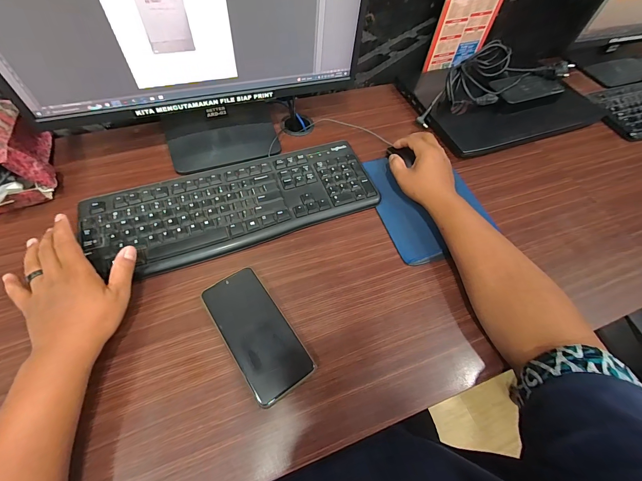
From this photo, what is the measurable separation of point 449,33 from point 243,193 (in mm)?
564

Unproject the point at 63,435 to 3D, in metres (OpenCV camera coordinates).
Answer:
(-0.239, 0.182, 0.275)

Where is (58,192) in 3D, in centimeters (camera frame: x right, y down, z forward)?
(-41.4, -7.6, 46.6)

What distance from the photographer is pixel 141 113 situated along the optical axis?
454 millimetres

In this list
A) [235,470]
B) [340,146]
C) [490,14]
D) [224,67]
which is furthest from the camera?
[490,14]

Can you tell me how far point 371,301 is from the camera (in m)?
0.41

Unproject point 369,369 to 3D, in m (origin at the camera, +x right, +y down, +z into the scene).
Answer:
(0.059, 0.159, 0.365)

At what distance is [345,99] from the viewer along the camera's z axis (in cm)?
67.2

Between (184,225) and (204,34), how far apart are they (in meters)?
0.26

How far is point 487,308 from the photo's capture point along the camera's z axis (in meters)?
0.38

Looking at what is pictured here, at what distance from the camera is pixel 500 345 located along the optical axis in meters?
0.37

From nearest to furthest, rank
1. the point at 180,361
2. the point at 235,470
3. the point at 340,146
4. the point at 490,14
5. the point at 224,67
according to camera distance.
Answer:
the point at 235,470, the point at 180,361, the point at 224,67, the point at 340,146, the point at 490,14

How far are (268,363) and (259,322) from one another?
5.1 centimetres

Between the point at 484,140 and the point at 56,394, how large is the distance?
0.78 meters

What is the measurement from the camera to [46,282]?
0.33m

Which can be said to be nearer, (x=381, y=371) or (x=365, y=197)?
(x=381, y=371)

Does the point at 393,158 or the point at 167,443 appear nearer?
the point at 167,443

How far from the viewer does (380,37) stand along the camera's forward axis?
2.014 ft

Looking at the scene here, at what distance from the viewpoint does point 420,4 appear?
0.59 meters

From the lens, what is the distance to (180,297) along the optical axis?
394 millimetres

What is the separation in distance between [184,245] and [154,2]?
0.990ft

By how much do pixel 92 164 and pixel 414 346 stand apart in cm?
58.7

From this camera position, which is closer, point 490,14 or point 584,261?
point 584,261
